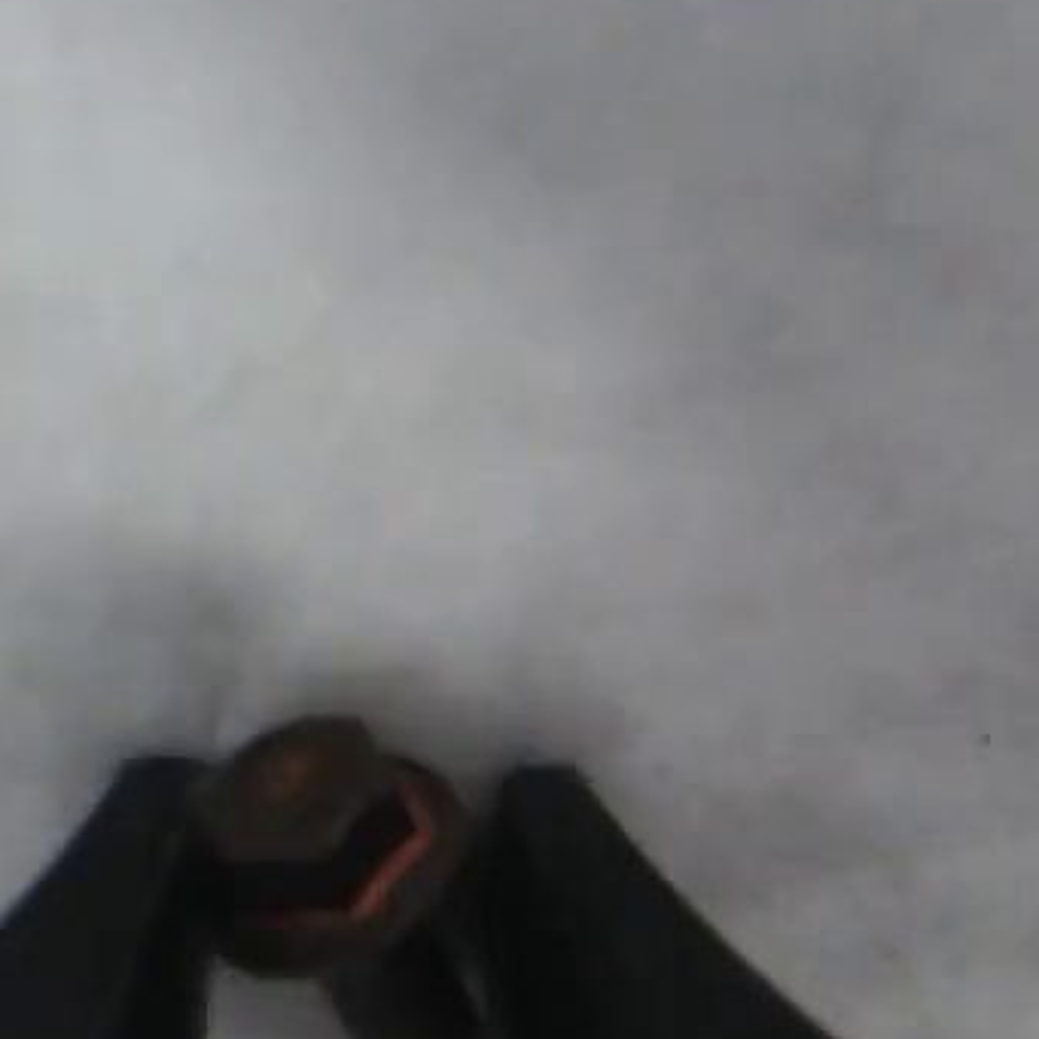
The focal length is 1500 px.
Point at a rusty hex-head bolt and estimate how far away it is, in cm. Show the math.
Location: (327, 836)
Edges: (206, 868), (465, 813)
Apparent size = √((465 - 206)² + (868 - 813)²) = 265 px
Actual size ≈ 1.9 cm
Depth = focal length · actual size / apparent size = 1500 · 1.9 / 265 = 10.8 cm
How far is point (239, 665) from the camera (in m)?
0.11
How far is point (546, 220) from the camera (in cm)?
9.8
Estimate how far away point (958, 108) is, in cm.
9.5
